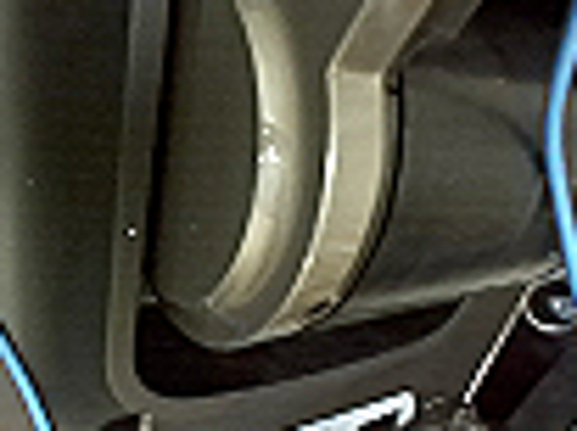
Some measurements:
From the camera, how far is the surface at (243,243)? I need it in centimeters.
12.2 centimeters
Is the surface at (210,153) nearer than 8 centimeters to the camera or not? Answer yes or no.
no
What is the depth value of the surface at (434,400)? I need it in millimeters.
352 millimeters
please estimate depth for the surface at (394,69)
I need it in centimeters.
11.8 centimeters
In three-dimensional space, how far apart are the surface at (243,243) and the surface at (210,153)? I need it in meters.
0.027 meters
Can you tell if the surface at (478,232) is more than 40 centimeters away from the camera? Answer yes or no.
no
